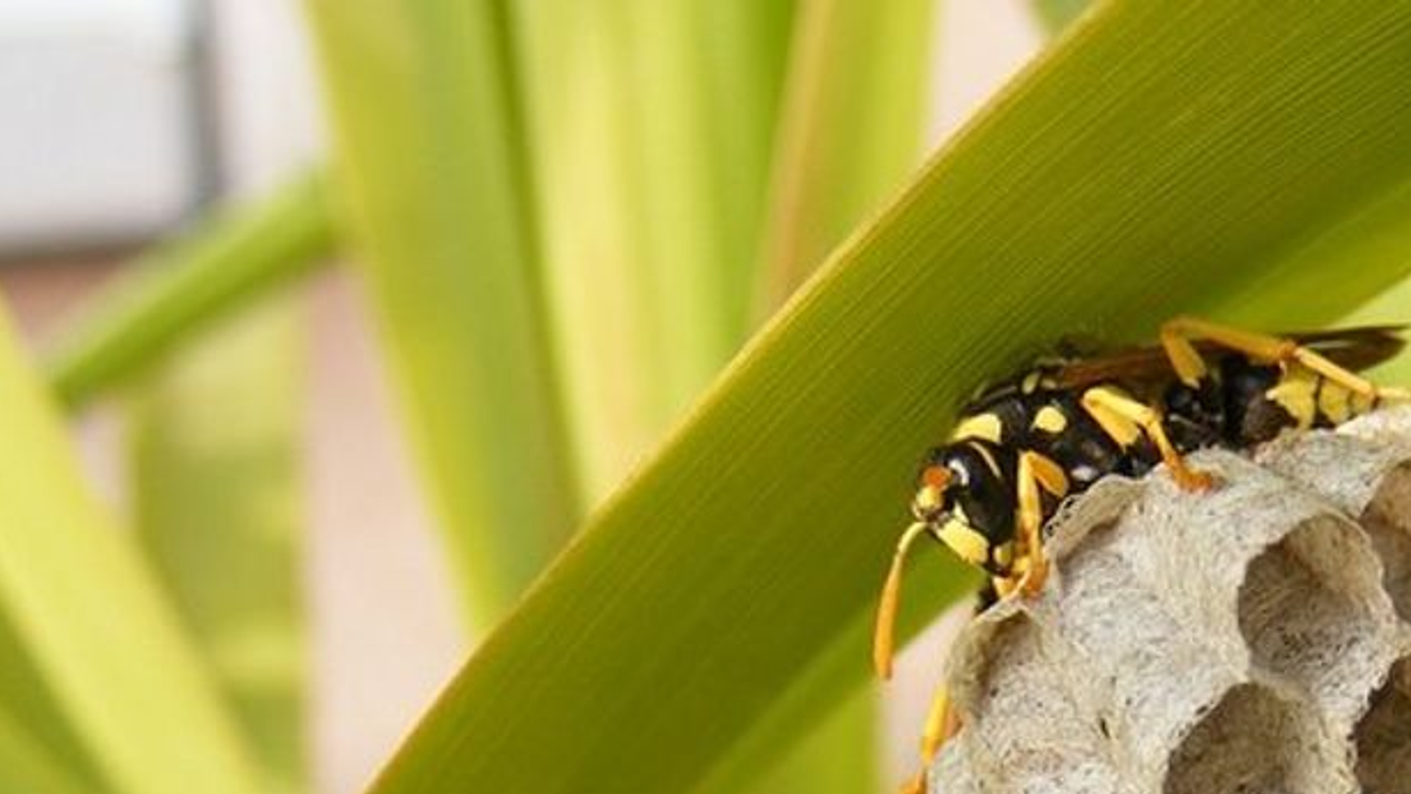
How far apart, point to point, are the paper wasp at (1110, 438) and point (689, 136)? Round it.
9 centimeters

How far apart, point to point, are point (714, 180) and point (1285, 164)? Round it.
9 centimeters

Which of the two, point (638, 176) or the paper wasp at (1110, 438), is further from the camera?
point (638, 176)

